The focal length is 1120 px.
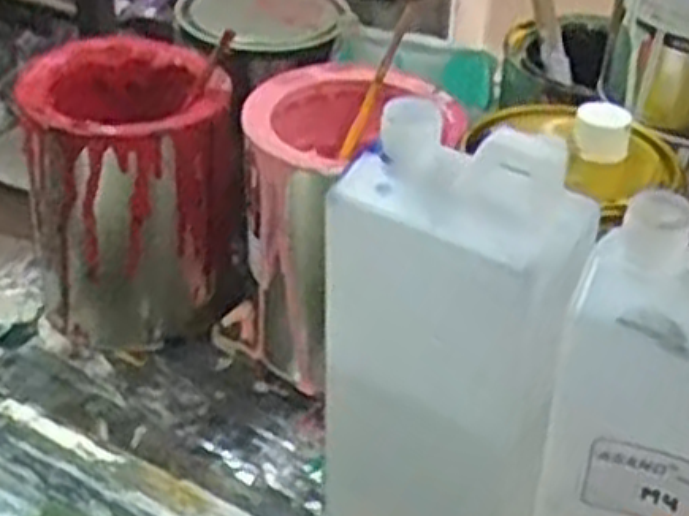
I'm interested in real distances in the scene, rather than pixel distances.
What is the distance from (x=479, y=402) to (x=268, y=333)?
19.1cm

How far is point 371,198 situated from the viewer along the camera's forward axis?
428 millimetres

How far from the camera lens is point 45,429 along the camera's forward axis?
1.763 feet

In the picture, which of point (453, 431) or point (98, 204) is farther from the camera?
point (98, 204)

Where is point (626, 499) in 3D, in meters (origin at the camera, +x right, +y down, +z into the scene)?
(0.105, 0.090, 0.415)

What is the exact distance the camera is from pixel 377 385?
467mm

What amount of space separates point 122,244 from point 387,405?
0.206 m

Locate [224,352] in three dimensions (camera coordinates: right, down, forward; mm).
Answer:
(-68, 53, 641)

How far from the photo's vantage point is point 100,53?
0.643 meters

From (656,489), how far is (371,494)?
0.141m

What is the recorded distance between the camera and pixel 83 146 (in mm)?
575

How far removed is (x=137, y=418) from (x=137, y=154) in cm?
13.9

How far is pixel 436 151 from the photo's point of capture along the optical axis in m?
0.426

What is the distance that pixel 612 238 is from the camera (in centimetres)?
38.8

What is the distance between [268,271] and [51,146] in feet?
0.419

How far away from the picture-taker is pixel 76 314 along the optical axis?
2.129ft

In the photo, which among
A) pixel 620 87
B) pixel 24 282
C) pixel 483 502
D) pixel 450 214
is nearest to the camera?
pixel 450 214

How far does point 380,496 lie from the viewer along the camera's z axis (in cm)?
49.9

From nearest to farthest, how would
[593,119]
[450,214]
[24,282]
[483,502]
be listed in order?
1. [450,214]
2. [483,502]
3. [593,119]
4. [24,282]

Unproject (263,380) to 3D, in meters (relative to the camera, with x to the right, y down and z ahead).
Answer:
(-0.044, 0.068, 0.625)

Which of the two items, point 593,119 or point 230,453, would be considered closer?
point 593,119

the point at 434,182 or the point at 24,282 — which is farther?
the point at 24,282

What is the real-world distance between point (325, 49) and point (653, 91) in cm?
19.6
